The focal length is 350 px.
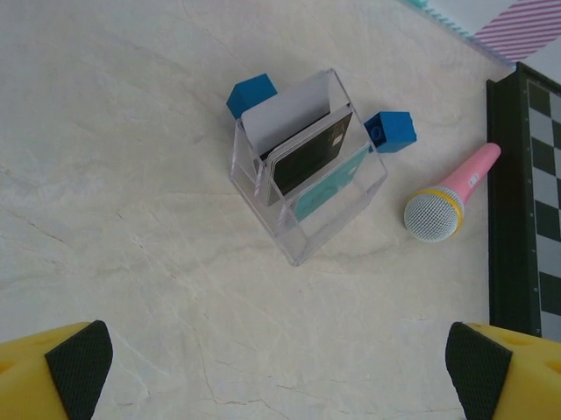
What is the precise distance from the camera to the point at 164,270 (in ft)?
0.839

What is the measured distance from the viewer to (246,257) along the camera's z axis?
281 mm

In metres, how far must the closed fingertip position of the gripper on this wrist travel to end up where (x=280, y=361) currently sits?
0.198

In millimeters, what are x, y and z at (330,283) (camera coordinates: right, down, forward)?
(49, 64, 304)

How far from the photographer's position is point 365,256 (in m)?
0.323

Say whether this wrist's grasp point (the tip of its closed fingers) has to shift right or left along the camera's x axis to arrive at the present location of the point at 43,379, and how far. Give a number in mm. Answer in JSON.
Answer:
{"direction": "left", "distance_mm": 47}

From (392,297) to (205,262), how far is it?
0.586 feet

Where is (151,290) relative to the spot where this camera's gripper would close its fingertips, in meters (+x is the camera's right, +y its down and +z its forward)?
(-0.091, 0.022, 0.157)

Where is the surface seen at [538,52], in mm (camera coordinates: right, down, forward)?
(371, -225, 481)

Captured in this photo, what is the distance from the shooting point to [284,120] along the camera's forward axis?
0.833ft

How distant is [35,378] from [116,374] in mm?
190

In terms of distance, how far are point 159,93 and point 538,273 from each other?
40.4 centimetres

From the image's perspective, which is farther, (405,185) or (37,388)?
(405,185)

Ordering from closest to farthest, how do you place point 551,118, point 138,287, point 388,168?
1. point 138,287
2. point 388,168
3. point 551,118

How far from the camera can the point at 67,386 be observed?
0.249ft

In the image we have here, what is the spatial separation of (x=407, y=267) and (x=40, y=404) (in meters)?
0.324

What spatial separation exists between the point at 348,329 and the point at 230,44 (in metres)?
0.282

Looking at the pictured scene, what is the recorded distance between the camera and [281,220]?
26.4cm

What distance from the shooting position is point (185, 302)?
256 mm

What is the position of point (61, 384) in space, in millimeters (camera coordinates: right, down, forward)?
(-46, 38, 74)

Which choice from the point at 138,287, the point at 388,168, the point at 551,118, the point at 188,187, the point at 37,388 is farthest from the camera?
the point at 551,118

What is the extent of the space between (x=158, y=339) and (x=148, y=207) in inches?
3.82

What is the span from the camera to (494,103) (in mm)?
434

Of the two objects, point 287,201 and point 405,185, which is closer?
point 287,201

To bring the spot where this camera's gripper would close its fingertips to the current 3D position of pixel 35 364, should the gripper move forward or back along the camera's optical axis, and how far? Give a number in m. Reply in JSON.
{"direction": "back", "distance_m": 0.026}

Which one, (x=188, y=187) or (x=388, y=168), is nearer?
(x=188, y=187)

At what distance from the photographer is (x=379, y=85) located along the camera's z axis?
1.248 ft
